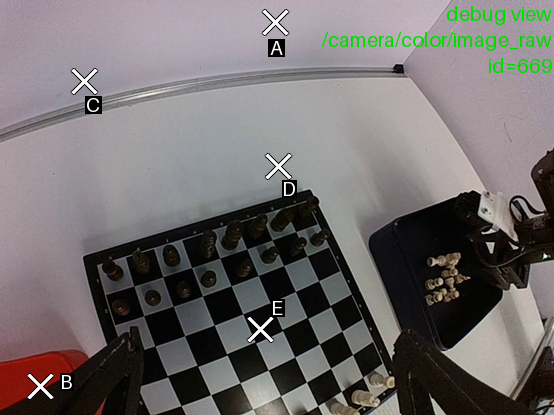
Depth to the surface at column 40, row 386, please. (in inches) 6.8 inches
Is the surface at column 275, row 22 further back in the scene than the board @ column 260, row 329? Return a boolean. true
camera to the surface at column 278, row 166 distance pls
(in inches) 15.6 inches
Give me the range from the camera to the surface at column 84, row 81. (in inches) 13.6 inches
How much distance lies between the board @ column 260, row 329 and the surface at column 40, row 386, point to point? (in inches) 9.0 inches
